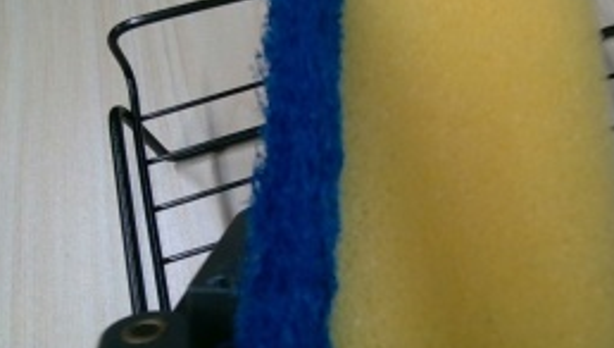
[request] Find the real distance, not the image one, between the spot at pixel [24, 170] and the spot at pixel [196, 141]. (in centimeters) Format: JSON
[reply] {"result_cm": 7.5}
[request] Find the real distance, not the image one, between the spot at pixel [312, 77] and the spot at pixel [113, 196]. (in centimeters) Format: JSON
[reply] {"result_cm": 18.2}
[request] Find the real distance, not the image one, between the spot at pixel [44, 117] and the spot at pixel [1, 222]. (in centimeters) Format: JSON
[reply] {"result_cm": 4.9}
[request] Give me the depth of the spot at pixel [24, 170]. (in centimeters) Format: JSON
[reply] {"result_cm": 23.1}
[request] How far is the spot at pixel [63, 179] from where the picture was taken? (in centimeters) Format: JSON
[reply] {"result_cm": 22.6}
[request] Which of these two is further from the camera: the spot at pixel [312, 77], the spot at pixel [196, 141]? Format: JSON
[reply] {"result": "spot at pixel [196, 141]"}
